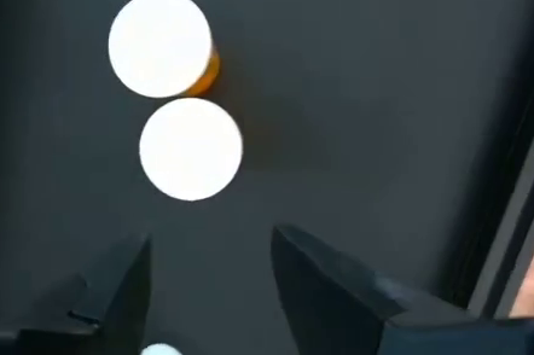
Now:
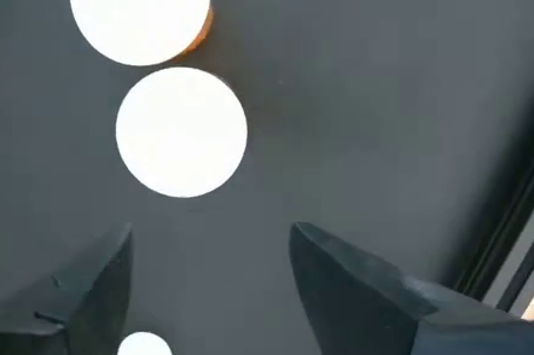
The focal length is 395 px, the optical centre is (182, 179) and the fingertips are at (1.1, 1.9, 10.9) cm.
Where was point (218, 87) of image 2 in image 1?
[218, 113]
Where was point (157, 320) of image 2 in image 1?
[174, 330]
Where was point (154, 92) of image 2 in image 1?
[169, 118]
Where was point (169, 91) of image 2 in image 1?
[181, 117]
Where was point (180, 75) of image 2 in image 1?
[189, 104]
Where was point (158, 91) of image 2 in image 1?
[173, 117]
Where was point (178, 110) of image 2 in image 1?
[187, 129]
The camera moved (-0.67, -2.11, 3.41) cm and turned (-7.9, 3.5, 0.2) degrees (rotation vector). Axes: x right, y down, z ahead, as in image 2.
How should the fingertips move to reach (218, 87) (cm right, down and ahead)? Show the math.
In image 1: (218, 113)
Lens distortion: small
Without the rotation = (218, 113) rotated by (7.9, -3.5, -0.2) degrees = (194, 56)
Shift in y = 56 - 87 = -31 px
Pixels from centre = 56 - 179 = -123 px
Depth = (focal length * move down - pixels from centre * move ahead) / shift = (395 * (-2.11) - (-123) * 3.41) / (-31) = (-833.45 - (-419.43)) / (-31) = -414.02 / (-31) = 13.4 cm
Right of the camera = (x - centre x) * depth / focal length = (218 - 182) * 13.4 / 395 = 1.2 cm
Down from the camera = (y - centre y) * depth / focal length = (87 - 179) * 13.4 / 395 = -3.1 cm
Offset = (right, down, depth) - fingertips = (1.2, -3.1, 13.4) - (1.1, 1.9, 10.9) = (0.1, -5.0, 2.5) cm
Between the fingers? no
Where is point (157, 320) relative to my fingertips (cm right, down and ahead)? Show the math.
In image 1: (174, 330)
Lens distortion: small
Without the rotation = (174, 330) rotated by (7.9, -3.5, -0.2) degrees = (151, 271)
Shift in y = 271 - 320 = -49 px
Pixels from centre = 271 - 179 = 92 px
Depth = (focal length * move down - pixels from centre * move ahead) / shift = (395 * (-2.11) - 92 * 3.41) / (-49) = (-833.45 - 313.72) / (-49) = -1147.17 / (-49) = 23.4 cm
Right of the camera = (x - centre x) * depth / focal length = (157 - 182) * 23.4 / 395 = -1.5 cm
Down from the camera = (y - centre y) * depth / focal length = (320 - 179) * 23.4 / 395 = 8.4 cm
Offset = (right, down, depth) - fingertips = (-1.5, 8.4, 23.4) - (1.1, 1.9, 10.9) = (-2.6, 6.5, 12.5) cm
Between the fingers? no
